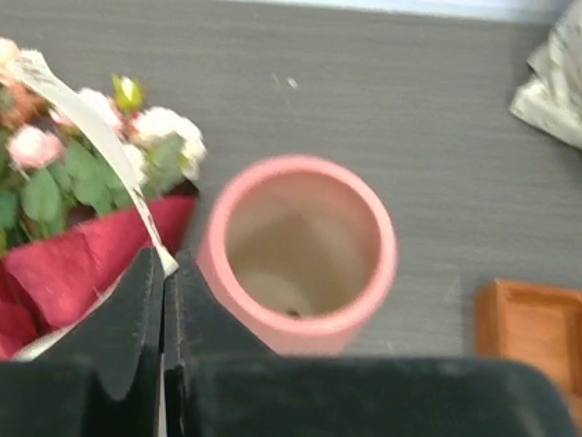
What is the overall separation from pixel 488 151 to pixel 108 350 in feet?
2.009

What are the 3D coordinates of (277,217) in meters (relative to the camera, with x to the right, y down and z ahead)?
(-0.009, -0.001, 0.351)

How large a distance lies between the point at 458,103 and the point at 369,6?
0.148 metres

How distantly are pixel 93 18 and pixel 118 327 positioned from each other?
628mm

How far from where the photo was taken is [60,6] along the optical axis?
25.06 inches

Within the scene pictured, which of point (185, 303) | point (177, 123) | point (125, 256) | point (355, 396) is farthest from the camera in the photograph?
point (177, 123)

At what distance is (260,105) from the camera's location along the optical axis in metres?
0.627

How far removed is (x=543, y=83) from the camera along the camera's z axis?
0.646m

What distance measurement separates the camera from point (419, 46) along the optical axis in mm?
683

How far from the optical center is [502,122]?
66.2cm

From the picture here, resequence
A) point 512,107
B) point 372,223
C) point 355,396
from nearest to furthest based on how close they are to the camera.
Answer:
point 355,396
point 372,223
point 512,107

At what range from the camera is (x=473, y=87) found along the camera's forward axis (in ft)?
2.206

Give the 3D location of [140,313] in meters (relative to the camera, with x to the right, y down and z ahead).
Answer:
(-0.025, 0.016, 0.098)

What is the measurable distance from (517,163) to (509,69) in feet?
0.370

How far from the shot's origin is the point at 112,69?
61.6 centimetres

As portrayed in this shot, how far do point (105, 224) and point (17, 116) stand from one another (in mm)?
152

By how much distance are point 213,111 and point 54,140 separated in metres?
0.170

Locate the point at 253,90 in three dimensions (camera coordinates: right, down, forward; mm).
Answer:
(-41, -136, 634)

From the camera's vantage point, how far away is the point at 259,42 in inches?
25.82

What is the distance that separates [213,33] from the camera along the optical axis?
65.2 centimetres

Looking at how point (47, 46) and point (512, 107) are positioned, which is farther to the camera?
point (512, 107)

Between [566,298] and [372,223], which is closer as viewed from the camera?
[372,223]

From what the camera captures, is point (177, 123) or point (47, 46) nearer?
point (177, 123)
